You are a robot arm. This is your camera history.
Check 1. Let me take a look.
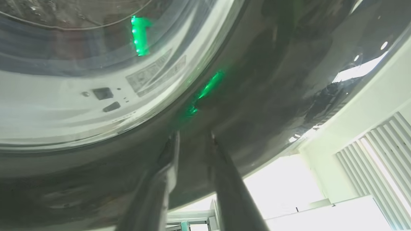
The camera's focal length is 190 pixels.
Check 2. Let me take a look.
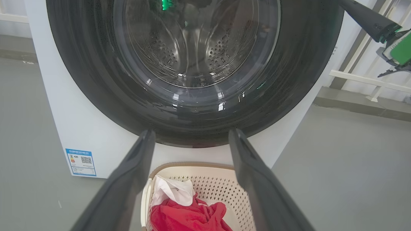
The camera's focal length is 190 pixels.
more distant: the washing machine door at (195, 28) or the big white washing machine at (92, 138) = The big white washing machine
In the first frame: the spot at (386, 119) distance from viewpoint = 182 centimeters
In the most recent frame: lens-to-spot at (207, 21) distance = 35 centimeters
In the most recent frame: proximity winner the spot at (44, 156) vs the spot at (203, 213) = The spot at (203, 213)
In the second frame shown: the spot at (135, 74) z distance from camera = 37 centimeters
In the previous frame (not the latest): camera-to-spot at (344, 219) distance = 135 centimeters
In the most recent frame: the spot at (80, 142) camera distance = 45 centimeters
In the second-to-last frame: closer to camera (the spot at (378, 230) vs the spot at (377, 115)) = The spot at (378, 230)
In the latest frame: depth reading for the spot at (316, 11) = 29 centimeters
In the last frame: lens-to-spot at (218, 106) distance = 41 centimeters
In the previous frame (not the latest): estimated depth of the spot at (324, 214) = 137 centimeters
